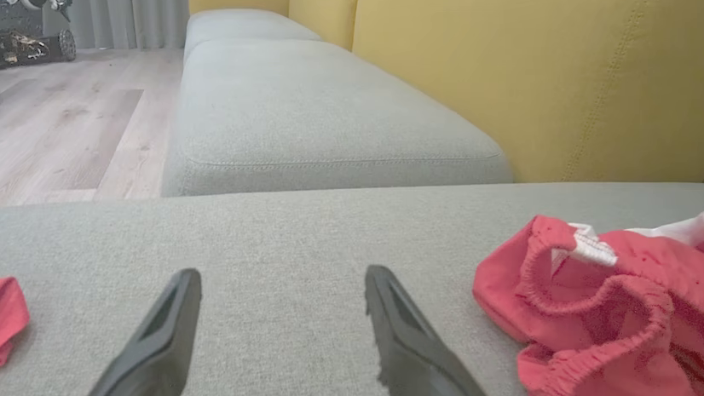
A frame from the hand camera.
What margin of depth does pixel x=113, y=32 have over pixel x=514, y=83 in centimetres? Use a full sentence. From the viewpoint, pixel x=113, y=32 is farther than pixel x=514, y=83 by approximately 237.1 cm.
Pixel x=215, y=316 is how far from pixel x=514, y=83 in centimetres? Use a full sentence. As the crow flies, pixel x=514, y=83 to pixel x=215, y=316 is 71.1 cm.
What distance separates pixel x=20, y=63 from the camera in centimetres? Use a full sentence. The distance from the camera to pixel x=20, y=63 is 248.1 cm.
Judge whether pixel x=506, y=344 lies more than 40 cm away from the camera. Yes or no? No.
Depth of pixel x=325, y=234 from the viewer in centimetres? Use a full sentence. From the viewpoint of this photo, pixel x=325, y=234 is 35.0 cm away.
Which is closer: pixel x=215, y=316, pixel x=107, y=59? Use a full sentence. Depth-wise, of pixel x=215, y=316 and pixel x=107, y=59, the nearer is pixel x=215, y=316.
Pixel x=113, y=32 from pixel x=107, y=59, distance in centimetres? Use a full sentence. distance from pixel x=113, y=32 to pixel x=107, y=59 is roughly 51.1 cm
